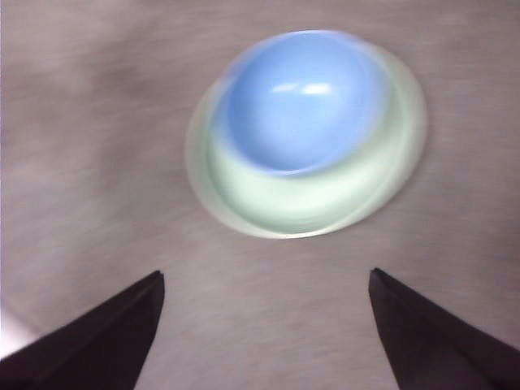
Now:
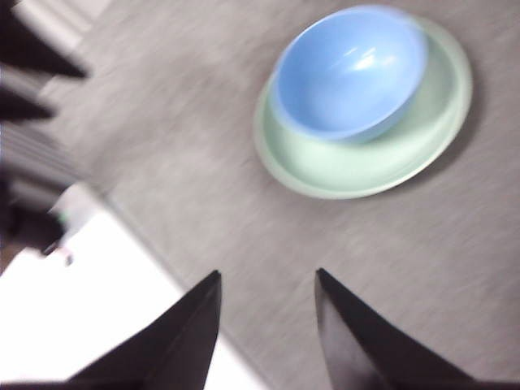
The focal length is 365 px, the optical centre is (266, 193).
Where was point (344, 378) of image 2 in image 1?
on the gripper
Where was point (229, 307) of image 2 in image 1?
hidden
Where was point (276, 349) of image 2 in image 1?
hidden
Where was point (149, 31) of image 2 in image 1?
out of view
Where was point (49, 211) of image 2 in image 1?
out of view
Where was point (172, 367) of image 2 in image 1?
on the gripper
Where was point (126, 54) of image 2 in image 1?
out of view
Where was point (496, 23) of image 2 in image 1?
[281, 28]
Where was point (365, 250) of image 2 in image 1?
[201, 234]
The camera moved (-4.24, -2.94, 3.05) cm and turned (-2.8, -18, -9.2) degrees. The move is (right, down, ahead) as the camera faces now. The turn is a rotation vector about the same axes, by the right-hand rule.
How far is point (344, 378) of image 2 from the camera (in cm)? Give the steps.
In image 1: it moves with the camera, so can't triangulate
Depth ≈ 9.1 cm
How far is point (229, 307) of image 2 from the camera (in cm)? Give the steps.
In image 1: hidden, so can't triangulate
Depth ≈ 35.9 cm
